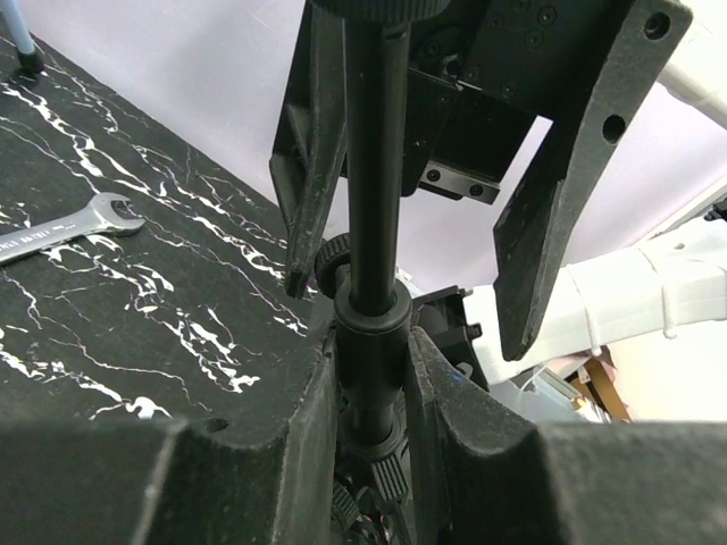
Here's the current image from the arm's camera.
How much depth separates the silver wrench near (21,243) from pixel (64,27)?
1: 7 centimeters
2: 12 centimeters
3: 4 centimeters
4: 20 centimeters
-> 4
How much depth separates pixel (282,399) from pixel (100,152)?
1: 27 centimeters
2: 38 centimeters
-> 2
How much depth separates the pole near (373,329) from pixel (691,250)?
1: 100 centimeters
2: 47 centimeters
3: 22 centimeters
4: 215 centimeters
-> 3
How much depth separates pixel (191,385) from pixel (551,385)?
1: 43 centimeters
2: 73 centimeters
-> 1
How far is pixel (670,307) from me, looking through this camera?
1: 9 centimeters
2: 14 centimeters
3: 33 centimeters
4: 22 centimeters
-> 3
